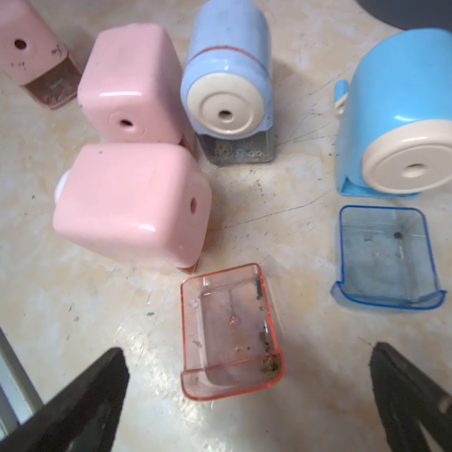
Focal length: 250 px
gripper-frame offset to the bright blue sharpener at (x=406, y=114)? 3.0 inches right / 3.0 inches up / 2.7 inches forward
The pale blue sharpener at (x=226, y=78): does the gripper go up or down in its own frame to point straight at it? up
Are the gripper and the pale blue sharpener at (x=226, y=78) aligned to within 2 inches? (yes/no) no
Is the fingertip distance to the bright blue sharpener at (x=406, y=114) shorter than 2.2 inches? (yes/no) no
